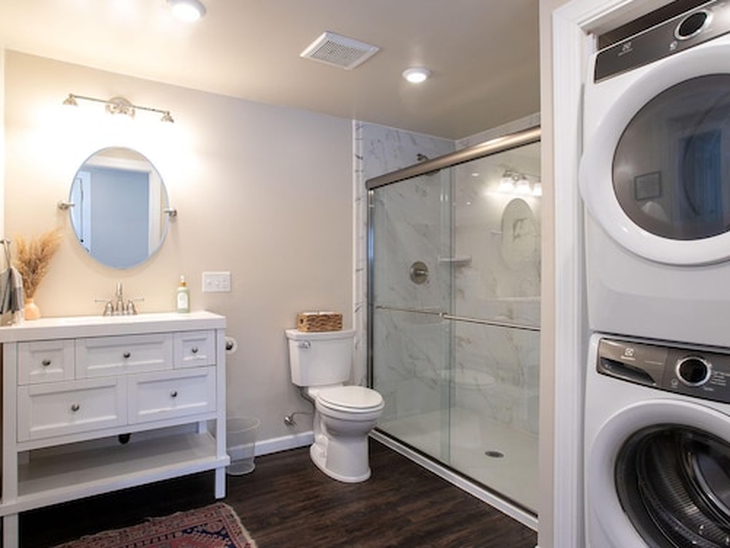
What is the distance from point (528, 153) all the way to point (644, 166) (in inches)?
41.1

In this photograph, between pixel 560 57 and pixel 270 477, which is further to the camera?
pixel 270 477

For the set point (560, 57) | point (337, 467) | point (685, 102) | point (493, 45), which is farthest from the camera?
point (337, 467)

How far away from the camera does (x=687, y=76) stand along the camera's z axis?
3.64ft

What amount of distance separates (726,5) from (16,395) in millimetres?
2651

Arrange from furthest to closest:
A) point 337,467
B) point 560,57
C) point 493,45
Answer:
point 337,467, point 493,45, point 560,57

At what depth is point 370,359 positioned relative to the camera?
3.25 m

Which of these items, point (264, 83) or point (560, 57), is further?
point (264, 83)

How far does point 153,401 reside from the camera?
2109mm

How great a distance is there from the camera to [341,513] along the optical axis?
83.0 inches

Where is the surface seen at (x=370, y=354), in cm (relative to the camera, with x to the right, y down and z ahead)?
(4, 59, 325)

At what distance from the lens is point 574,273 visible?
1554 millimetres

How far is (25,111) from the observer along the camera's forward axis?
220 centimetres

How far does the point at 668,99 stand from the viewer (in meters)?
1.17

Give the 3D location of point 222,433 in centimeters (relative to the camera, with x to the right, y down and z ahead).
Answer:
(-72, 80, 226)

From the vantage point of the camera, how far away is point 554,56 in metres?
1.62

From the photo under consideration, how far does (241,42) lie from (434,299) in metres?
1.78

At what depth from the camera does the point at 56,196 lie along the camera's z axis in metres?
2.27

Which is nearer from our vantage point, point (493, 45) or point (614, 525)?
point (614, 525)

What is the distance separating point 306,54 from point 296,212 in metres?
1.04

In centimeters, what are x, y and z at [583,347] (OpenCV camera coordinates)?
(76, 26, 155)

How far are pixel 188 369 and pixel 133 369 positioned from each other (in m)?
0.24

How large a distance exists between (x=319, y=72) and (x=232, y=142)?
72 cm
